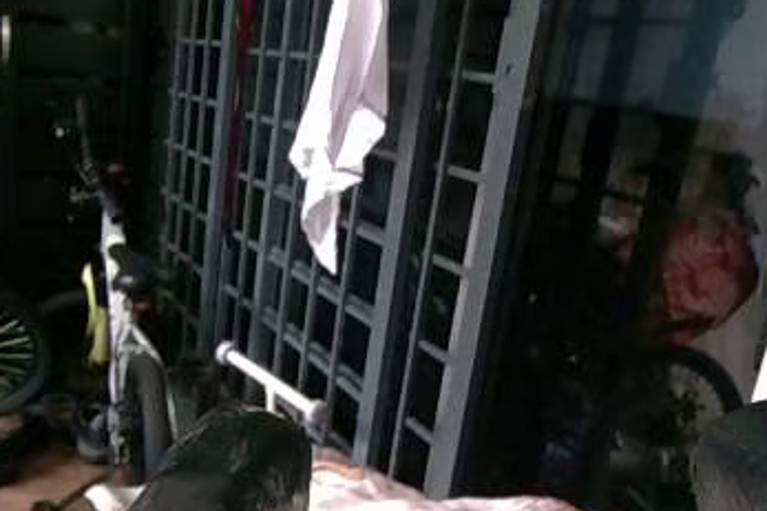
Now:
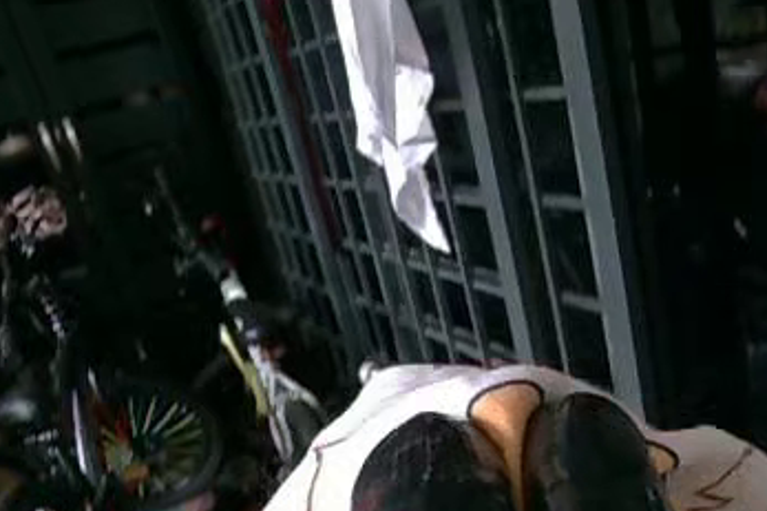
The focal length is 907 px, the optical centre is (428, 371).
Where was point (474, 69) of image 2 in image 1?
[416, 132]
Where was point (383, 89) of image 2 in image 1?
[340, 118]
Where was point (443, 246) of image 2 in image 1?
[331, 267]
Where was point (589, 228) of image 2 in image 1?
[460, 295]
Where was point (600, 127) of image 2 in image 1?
[500, 218]
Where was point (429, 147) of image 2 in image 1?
[354, 180]
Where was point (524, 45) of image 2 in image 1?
[462, 130]
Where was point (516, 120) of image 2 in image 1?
[434, 186]
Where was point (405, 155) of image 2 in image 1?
[330, 179]
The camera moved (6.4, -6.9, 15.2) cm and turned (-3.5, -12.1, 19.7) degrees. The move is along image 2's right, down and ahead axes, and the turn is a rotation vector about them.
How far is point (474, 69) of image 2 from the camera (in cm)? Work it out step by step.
Match in image 1: (416, 132)
Lens distortion: small
Corrected for the turn = (416, 132) rotated by (3.5, 12.1, -19.7) degrees = (515, 55)
Parallax in x = 515 − 474 = 41 px
Pixels from centre = 515 − 428 = 87 px
Depth = (focal length × move right − pixels from centre × move ahead) / parallax = (907 × 6.4 − 87 × 15.2) / 41 = (5804.8 − 1322.4) / 41 = 4482.4 / 41 = 109.3 cm
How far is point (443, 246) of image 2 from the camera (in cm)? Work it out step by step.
Match in image 1: (331, 267)
Lens distortion: small
Corrected for the turn = (331, 267) rotated by (3.5, 12.1, -19.7) degrees = (480, 218)
Parallax in x = 480 − 443 = 37 px
Pixels from centre = 480 − 428 = 52 px
Depth = (focal length × move right − pixels from centre × move ahead) / parallax = (907 × 6.4 − 52 × 15.2) / 37 = (5804.8 − 790.4) / 37 = 5014.4 / 37 = 135.5 cm
